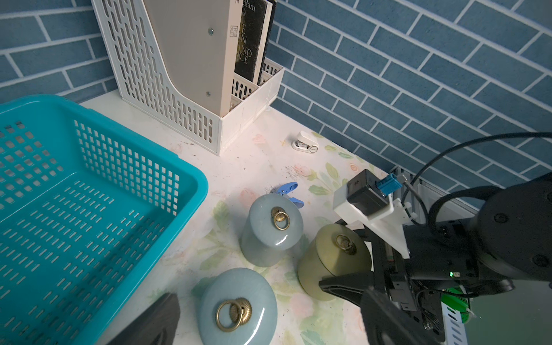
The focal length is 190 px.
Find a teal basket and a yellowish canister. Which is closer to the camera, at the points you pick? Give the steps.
Teal basket: pixel (100, 195), depth: about 30.9 cm
Yellowish canister: pixel (336, 255), depth: about 25.6 cm
Compare the depths: 25.6 < 30.9
Closer to the camera: yellowish canister
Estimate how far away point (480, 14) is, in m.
0.362
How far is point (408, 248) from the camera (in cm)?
21.6
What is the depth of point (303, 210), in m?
0.400
